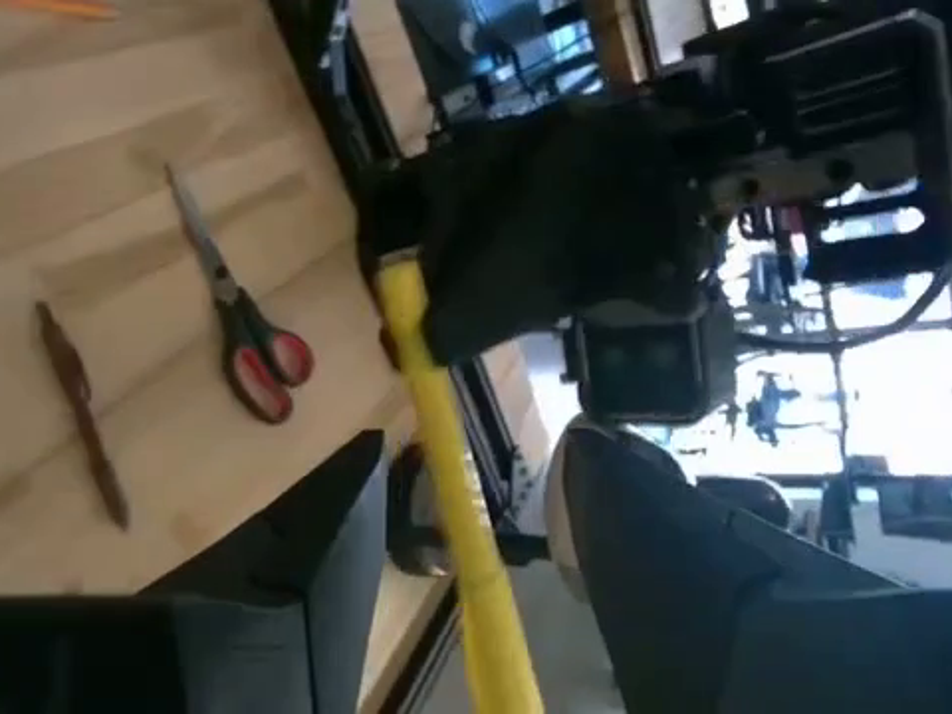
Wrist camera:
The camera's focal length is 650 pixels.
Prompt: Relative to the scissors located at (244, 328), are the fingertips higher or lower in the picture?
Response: lower

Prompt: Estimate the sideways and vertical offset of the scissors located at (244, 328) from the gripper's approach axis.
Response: left 142 millimeters, down 89 millimeters

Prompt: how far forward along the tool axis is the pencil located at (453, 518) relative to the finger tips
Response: ~29 millimeters

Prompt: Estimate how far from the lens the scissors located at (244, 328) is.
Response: ~460 millimeters

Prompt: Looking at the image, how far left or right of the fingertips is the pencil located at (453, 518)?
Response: left 5 millimeters

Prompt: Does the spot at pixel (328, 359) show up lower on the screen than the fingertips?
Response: no

